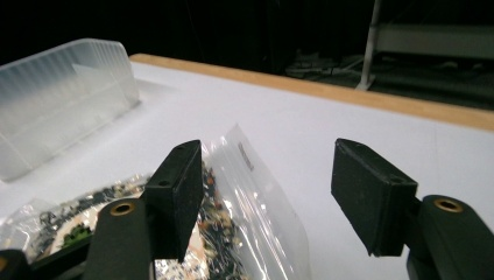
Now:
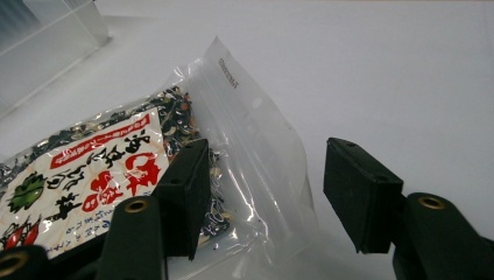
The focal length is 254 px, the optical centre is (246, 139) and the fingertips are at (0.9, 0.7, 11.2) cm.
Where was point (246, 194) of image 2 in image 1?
[260, 262]
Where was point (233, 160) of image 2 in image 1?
[250, 232]
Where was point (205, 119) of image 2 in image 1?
[226, 193]
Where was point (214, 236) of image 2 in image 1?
out of view
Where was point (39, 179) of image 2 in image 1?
[86, 230]
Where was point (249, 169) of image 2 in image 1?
[262, 240]
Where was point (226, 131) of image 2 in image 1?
[243, 205]
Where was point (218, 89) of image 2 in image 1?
[237, 168]
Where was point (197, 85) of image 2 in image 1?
[219, 161]
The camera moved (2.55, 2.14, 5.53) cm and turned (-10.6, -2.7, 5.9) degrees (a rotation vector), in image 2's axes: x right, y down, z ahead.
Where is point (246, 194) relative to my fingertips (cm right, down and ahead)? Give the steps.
Same point in image 1: (260, 262)
Lens distortion: small
Without the rotation = (260, 262) rotated by (10.6, 2.7, -5.9) degrees = (280, 206)
Shift in x = 280 - 246 = 34 px
Pixels from centre = 280 - 246 = 34 px
Depth = (focal length · move right - pixels from centre · move ahead) / shift = (254 · 2.55 - 34 · 5.53) / 34 = (647.7 - 188.02) / 34 = 459.68 / 34 = 13.5 cm
Right of the camera = (x - centre x) · depth / focal length = (246 - 246) · 13.5 / 254 = 0.0 cm
Down from the camera = (y - centre y) · depth / focal length = (194 - 139) · 13.5 / 254 = 2.9 cm
Offset = (right, down, depth) - fingertips = (0.0, 2.9, 13.5) - (0.9, 0.7, 11.2) = (-0.9, 2.2, 2.3) cm
Between the fingers? no
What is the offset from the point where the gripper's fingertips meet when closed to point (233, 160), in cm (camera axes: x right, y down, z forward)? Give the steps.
Same point in image 1: (250, 232)
Lens distortion: small
Without the rotation = (250, 232) rotated by (10.6, 2.7, -5.9) degrees = (268, 180)
Shift in x = 268 - 233 = 35 px
Pixels from centre = 268 - 246 = 22 px
Depth = (focal length · move right - pixels from centre · move ahead) / shift = (254 · 2.55 - 22 · 5.53) / 35 = (647.7 - 121.66) / 35 = 526.04 / 35 = 15.0 cm
Right of the camera = (x - centre x) · depth / focal length = (233 - 246) · 15.0 / 254 = -0.8 cm
Down from the camera = (y - centre y) · depth / focal length = (160 - 139) · 15.0 / 254 = 1.2 cm
Offset = (right, down, depth) - fingertips = (-0.8, 1.2, 15.0) - (0.9, 0.7, 11.2) = (-1.7, 0.5, 3.8) cm
Between the fingers? no
